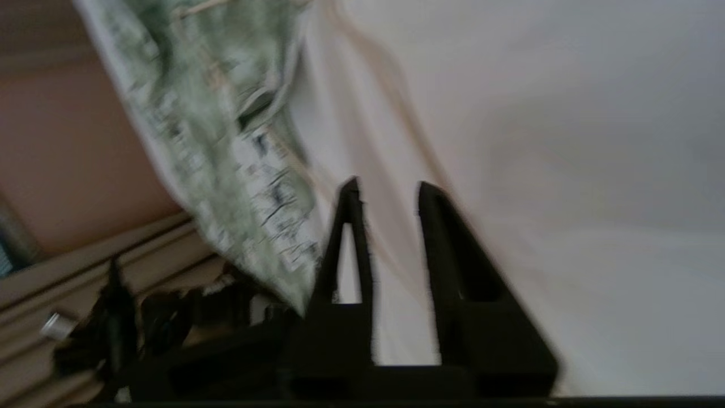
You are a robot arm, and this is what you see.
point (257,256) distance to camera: 46.1 centimeters.
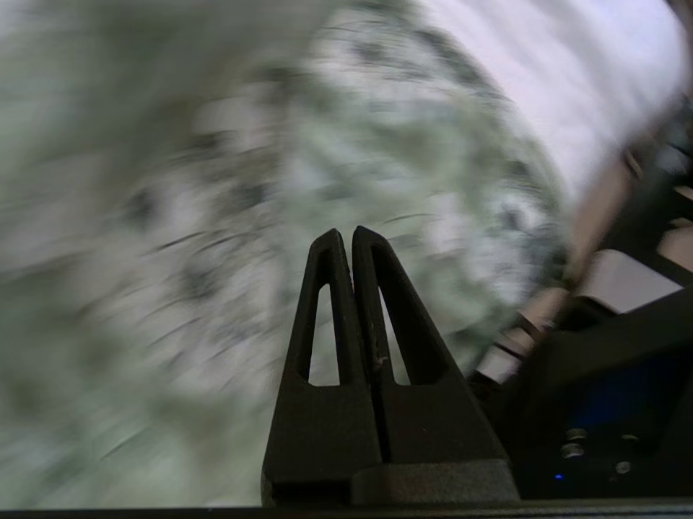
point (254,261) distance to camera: 31.9 centimeters.
